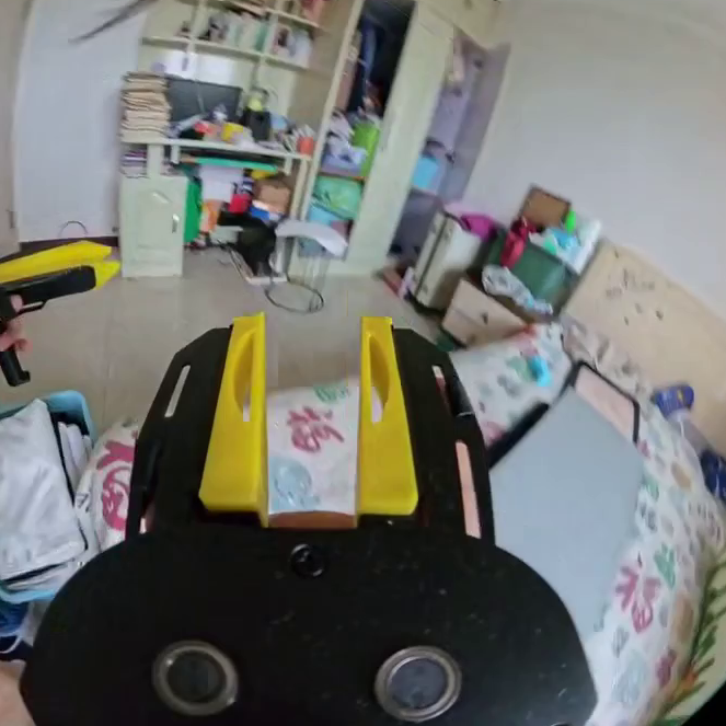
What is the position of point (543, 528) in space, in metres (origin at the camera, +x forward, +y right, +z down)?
(0.435, 0.302, 0.274)

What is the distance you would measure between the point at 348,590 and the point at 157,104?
204.5 cm

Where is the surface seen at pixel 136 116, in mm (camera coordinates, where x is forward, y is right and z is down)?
(1021, -1186, -1313)

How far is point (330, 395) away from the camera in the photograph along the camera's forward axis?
545 mm

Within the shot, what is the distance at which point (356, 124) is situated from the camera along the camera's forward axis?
176.4cm

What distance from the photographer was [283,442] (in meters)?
0.426

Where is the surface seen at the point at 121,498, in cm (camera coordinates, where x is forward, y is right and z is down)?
(26.1, -26.0, 16.2)

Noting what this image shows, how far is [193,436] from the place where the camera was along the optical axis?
7.0cm

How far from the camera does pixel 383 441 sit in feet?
0.251

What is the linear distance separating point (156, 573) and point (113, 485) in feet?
1.152

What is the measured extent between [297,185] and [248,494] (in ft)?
6.620

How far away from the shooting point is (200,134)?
132.3 cm

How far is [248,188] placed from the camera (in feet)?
5.761

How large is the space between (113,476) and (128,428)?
80 millimetres

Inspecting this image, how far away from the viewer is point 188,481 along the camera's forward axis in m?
0.061

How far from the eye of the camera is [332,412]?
0.513 metres
